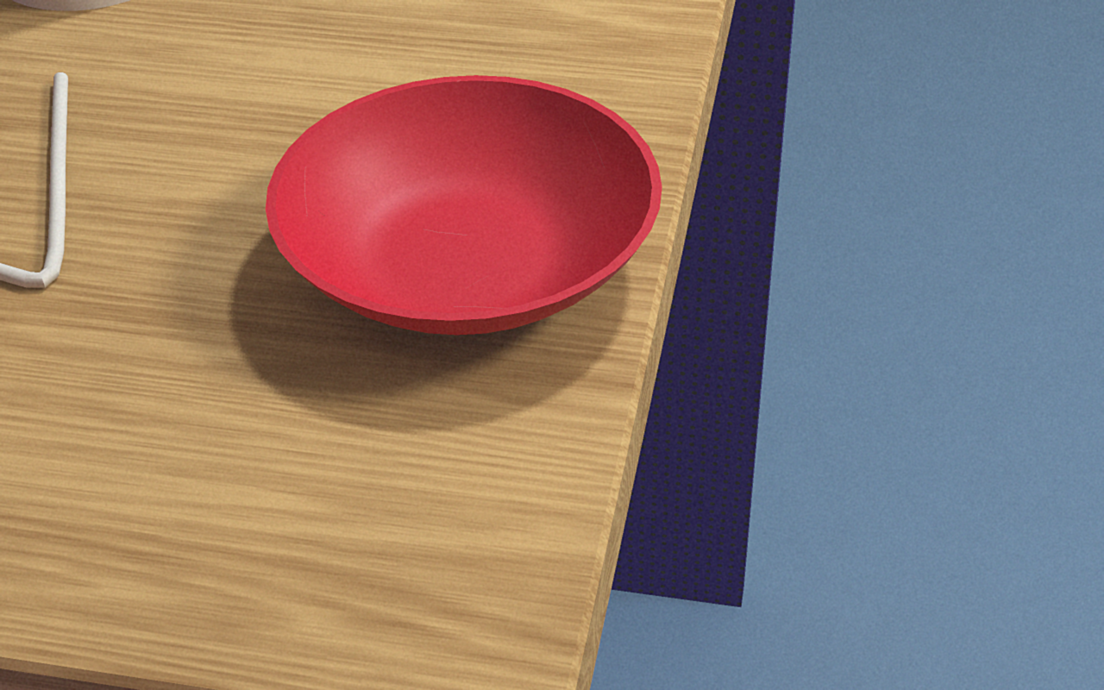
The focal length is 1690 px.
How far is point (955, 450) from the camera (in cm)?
158.7
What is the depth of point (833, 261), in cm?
179.0
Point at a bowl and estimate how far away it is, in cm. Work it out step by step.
Position in the image: (464, 203)
Opposite edges: (266, 204), (660, 204)
Span in the image = 660 - 266 = 394 px
Real span ≈ 11.6 cm
Distance from the camera = focal length · real span / span in the image = 1690 · 11.6 / 394 = 49.8 cm
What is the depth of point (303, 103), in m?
0.582
